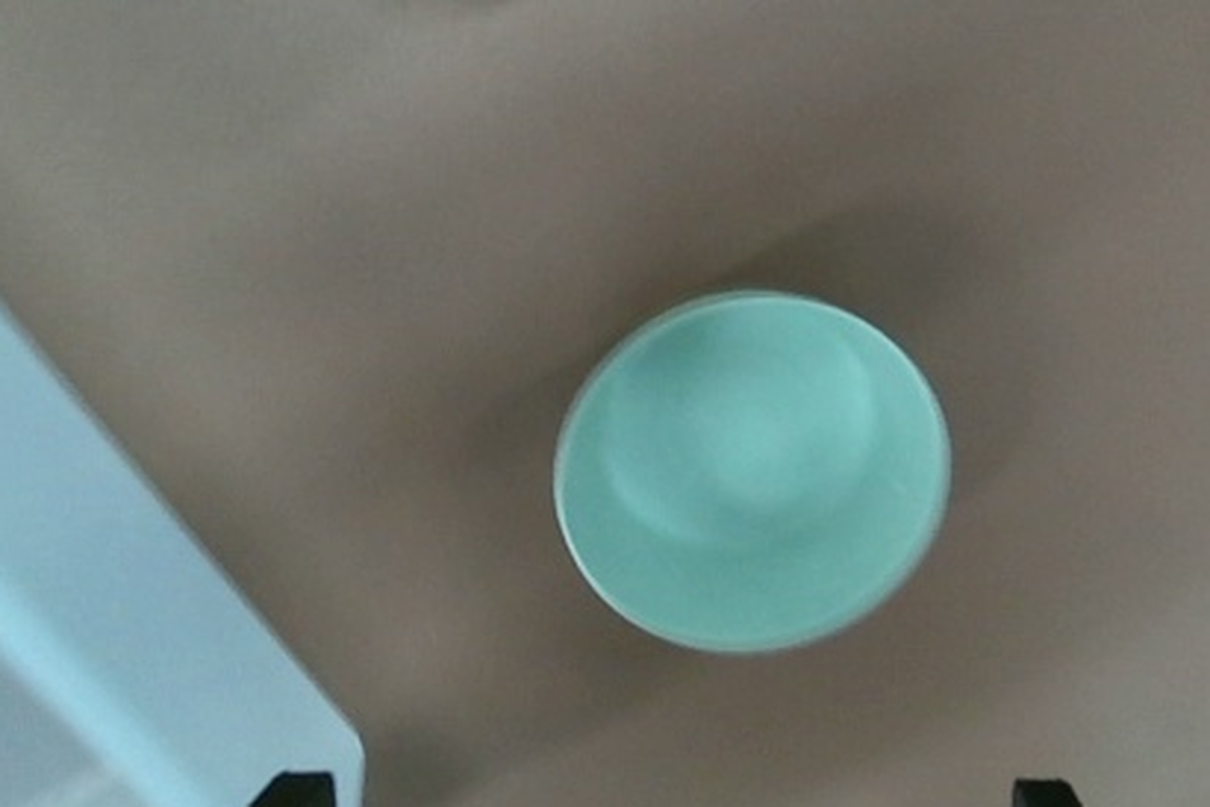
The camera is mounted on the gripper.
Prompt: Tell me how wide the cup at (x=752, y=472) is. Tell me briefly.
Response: Around 4.5 in, I'd say.

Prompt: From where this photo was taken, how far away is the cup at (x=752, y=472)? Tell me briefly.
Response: 14.4 in or so.

